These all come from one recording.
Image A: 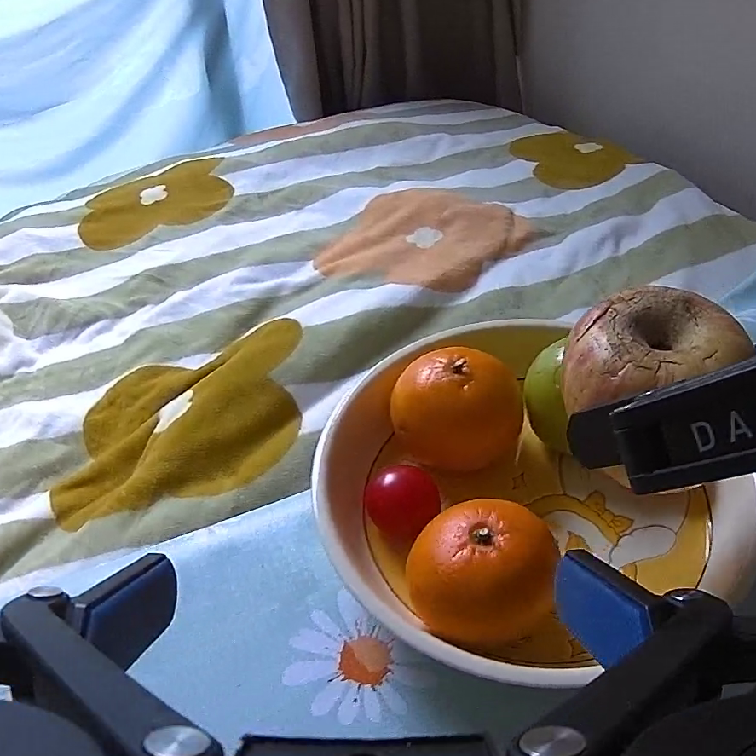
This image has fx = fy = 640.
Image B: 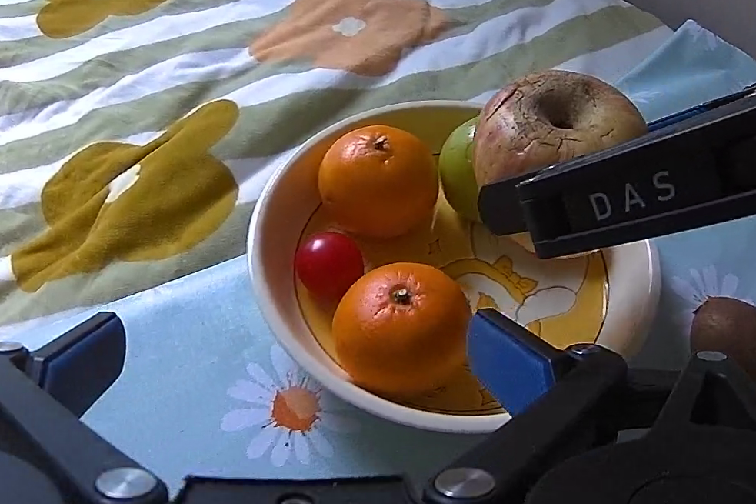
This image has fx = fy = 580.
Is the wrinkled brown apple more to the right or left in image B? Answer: Right.
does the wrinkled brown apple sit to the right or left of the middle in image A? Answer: Right.
